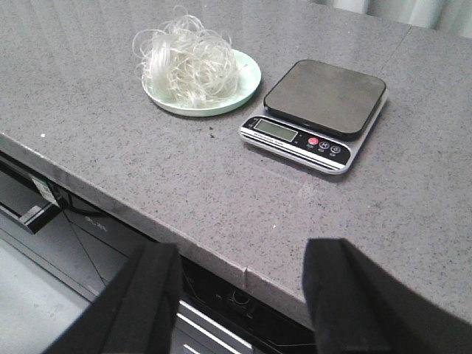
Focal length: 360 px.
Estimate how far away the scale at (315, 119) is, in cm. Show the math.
Physical size ≈ 14.1 cm
Edges: (268, 92), (368, 132)
Apparent size = sqrt((368 - 268)^2 + (132 - 92)^2) = 108 px
Depth = focal length * physical size / apparent size = 360 * 14.1 / 108 = 47.0 cm
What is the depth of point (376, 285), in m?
0.09
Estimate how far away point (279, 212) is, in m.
0.41
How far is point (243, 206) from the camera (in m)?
0.41
